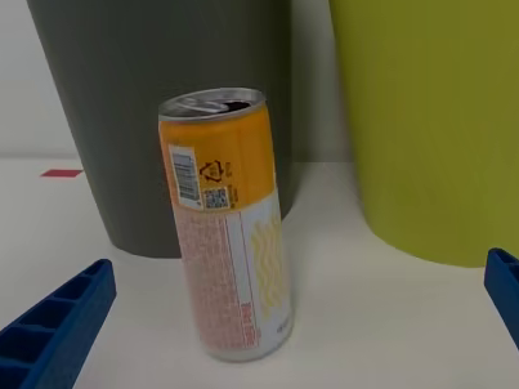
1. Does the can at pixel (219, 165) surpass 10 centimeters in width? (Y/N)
N.
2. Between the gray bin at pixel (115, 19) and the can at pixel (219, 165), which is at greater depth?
gray bin
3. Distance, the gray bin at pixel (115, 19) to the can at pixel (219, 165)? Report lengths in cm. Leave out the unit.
12.8
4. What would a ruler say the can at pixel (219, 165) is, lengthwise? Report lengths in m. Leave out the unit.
0.139
